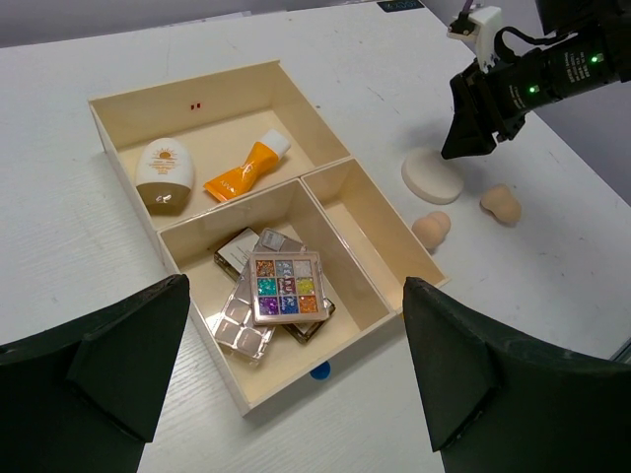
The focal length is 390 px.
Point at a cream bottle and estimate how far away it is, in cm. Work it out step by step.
Location: (165, 172)
Endpoints: (136, 175), (193, 175)
Apparent size = 193 - 136 = 57 px
True size ≈ 5.9 cm
Distance from the camera = focal length · true size / apparent size = 390 · 5.9 / 57 = 40.4 cm
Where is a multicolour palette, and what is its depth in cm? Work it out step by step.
Location: (288, 293)
Endpoints: (252, 289), (322, 285)
Apparent size = √((322 - 252)² + (289 - 285)²) = 70 px
True size ≈ 6.9 cm
Distance from the camera = focal length · true size / apparent size = 390 · 6.9 / 70 = 38.4 cm
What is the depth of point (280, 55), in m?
0.597
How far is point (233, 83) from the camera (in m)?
0.464
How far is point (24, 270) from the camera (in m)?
0.359
